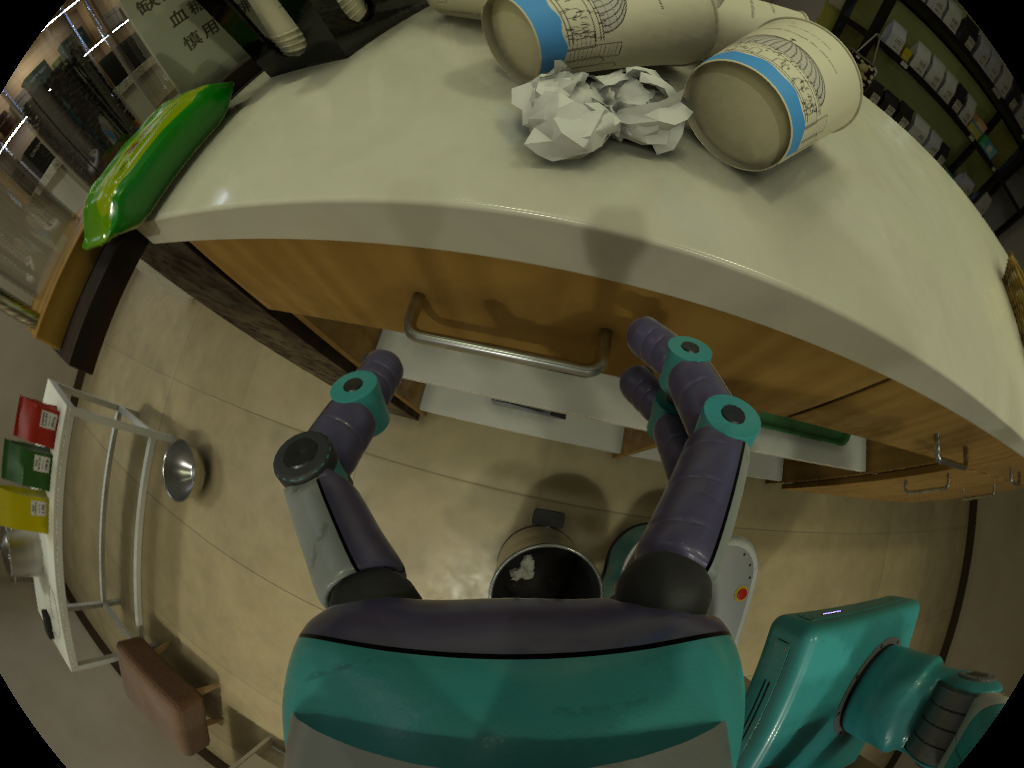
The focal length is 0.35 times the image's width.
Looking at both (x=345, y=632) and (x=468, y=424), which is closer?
(x=345, y=632)

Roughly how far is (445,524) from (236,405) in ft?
3.245

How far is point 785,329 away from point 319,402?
1.300 meters

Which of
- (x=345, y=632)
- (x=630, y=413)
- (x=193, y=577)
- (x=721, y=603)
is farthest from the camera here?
(x=193, y=577)

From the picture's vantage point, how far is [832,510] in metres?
0.970

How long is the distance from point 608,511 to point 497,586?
41.7 centimetres

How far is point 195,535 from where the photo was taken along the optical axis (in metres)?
0.985

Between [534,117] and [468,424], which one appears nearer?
[534,117]

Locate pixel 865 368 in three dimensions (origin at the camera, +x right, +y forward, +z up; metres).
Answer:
(0.264, 0.171, 0.012)

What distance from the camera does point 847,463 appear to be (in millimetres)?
576

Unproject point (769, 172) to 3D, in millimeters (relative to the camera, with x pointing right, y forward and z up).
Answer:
(144, 136, 118)

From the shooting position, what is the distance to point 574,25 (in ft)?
0.357

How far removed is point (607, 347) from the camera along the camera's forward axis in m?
0.236

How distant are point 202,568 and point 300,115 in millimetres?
1707

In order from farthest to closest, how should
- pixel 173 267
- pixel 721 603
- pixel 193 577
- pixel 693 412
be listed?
1. pixel 193 577
2. pixel 721 603
3. pixel 173 267
4. pixel 693 412

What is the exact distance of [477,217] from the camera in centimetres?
13.1

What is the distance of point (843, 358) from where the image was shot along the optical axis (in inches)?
6.80

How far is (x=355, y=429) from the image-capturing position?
0.291 feet

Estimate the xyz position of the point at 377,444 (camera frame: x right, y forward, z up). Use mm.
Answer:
(-442, 1097, -199)

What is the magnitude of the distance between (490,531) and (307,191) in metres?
1.038

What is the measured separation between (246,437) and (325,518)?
4.783ft

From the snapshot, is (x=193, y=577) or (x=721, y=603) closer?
(x=721, y=603)

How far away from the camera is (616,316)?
0.726ft
